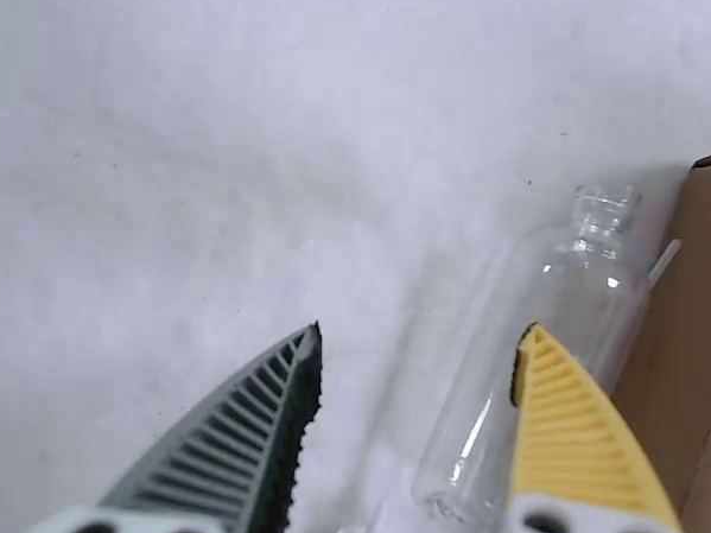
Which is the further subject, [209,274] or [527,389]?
[209,274]

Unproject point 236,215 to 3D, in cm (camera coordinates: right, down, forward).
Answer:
(-3.8, -1.6, 17.2)

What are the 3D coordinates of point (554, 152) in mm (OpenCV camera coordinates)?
(66, -38, 176)

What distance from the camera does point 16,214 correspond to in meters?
0.168

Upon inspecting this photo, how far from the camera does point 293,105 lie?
17.2 centimetres

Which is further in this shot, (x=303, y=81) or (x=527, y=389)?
(x=303, y=81)

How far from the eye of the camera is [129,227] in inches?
6.71

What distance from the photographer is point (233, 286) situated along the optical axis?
0.566 feet

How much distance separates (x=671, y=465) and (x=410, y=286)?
0.283 ft

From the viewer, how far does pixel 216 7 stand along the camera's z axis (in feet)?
0.558

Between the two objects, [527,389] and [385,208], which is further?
[385,208]

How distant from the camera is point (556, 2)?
0.575 ft

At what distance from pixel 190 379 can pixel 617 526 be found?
0.132 m

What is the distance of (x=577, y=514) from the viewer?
0.258 ft

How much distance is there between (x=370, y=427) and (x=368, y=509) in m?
0.027

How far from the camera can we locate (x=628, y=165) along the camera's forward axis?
0.177m

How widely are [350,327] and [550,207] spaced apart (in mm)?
77

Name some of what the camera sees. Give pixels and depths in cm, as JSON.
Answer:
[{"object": "box wall", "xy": [705, 331], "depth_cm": 14.1}]
